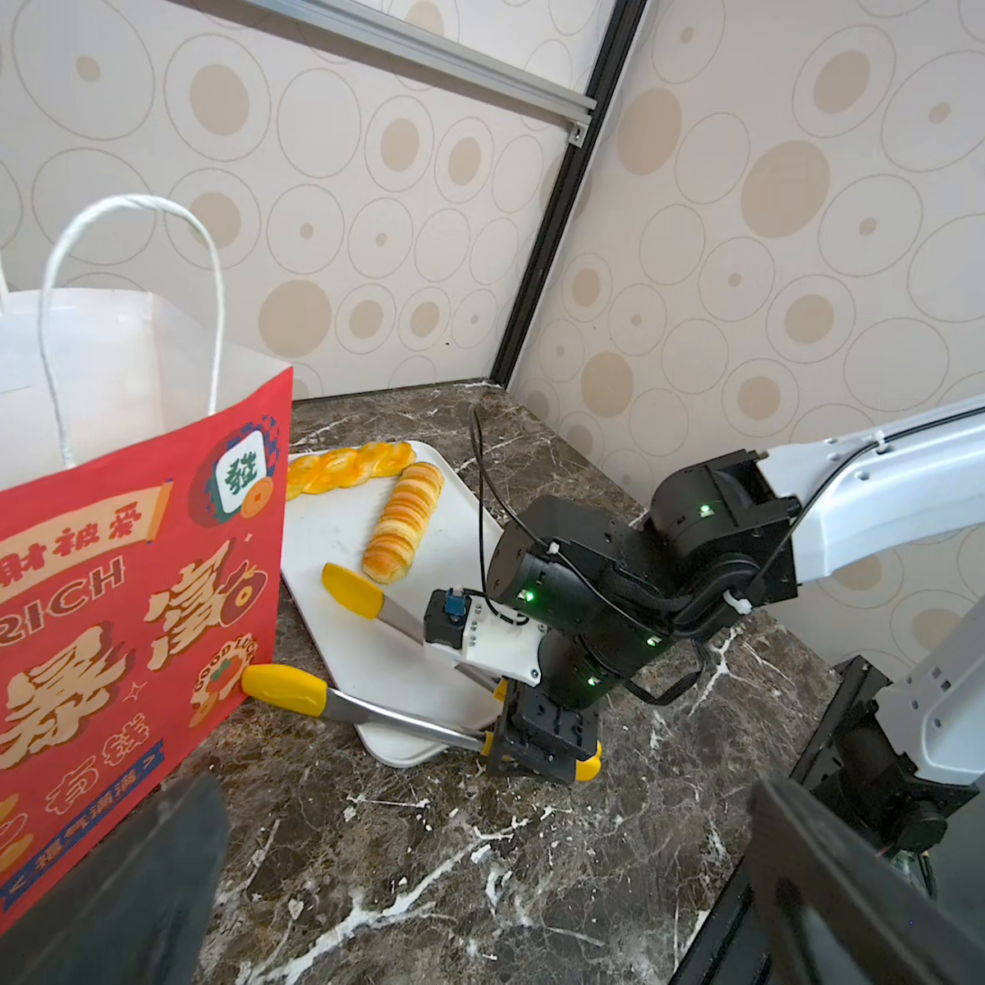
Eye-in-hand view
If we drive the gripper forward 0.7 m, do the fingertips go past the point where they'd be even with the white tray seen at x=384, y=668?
Yes.
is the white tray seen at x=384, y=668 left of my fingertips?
Yes.
